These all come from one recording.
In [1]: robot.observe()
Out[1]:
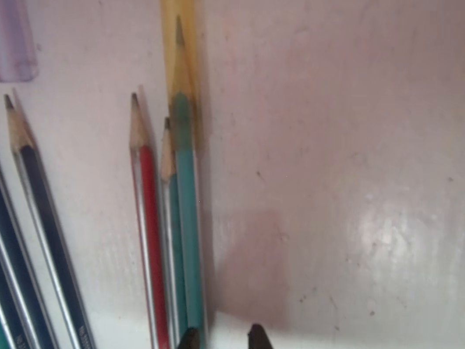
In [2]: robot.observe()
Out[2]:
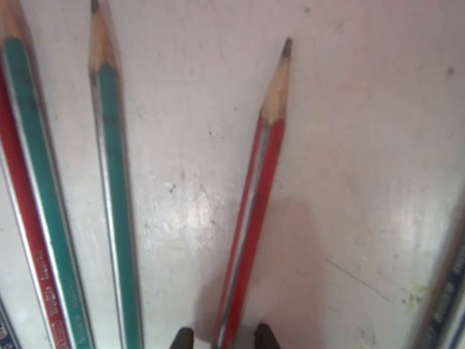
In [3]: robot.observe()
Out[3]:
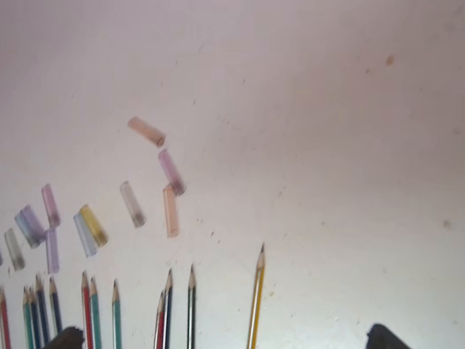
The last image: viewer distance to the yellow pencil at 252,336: 268 mm
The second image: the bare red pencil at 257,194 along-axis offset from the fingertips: 8 mm
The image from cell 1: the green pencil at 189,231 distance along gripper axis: 19 mm
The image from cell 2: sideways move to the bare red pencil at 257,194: right by 8 mm
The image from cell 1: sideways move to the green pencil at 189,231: left by 14 mm
